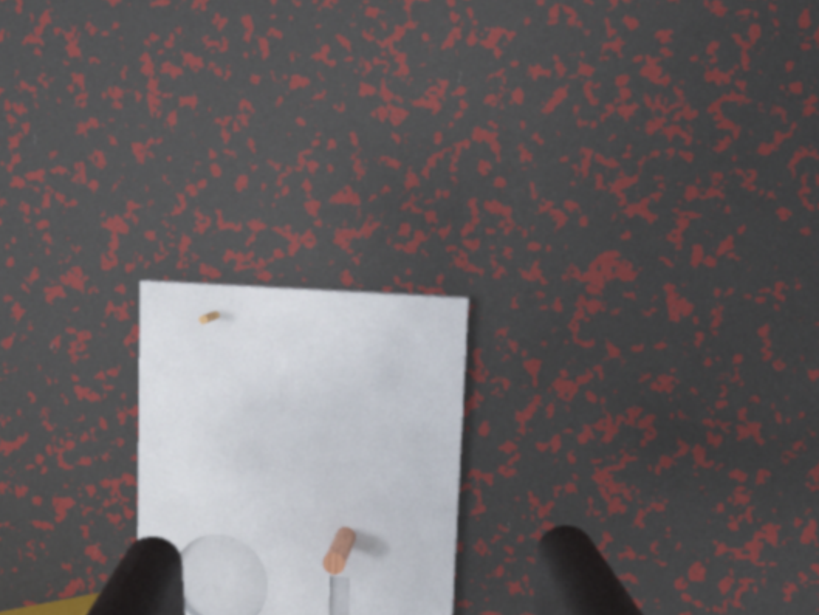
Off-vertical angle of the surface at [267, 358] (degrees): 90
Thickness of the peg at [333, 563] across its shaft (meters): 0.010
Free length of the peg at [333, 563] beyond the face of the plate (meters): 0.028
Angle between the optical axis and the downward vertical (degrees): 9
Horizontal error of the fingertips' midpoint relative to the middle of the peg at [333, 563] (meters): 0.084
